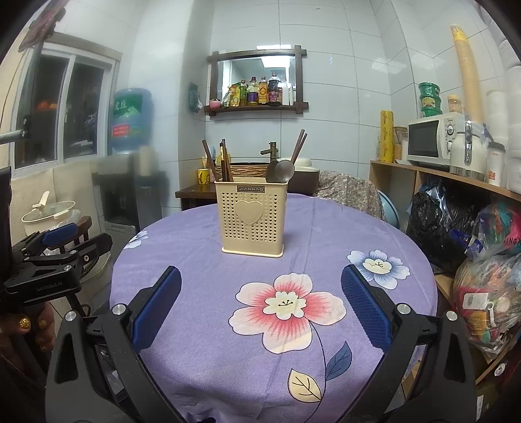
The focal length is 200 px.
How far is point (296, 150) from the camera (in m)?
0.394
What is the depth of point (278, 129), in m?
1.373
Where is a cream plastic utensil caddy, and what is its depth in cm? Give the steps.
Pixel: (250, 204)
Endpoints: (218, 214), (284, 218)
Span in the image = sqrt((284 - 218)^2 + (218 - 214)^2) = 66 px
Real span ≈ 13.2 cm
Distance = focal length * real span / span in the image = 200 * 13.2 / 66 = 40.0 cm
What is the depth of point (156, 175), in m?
1.026
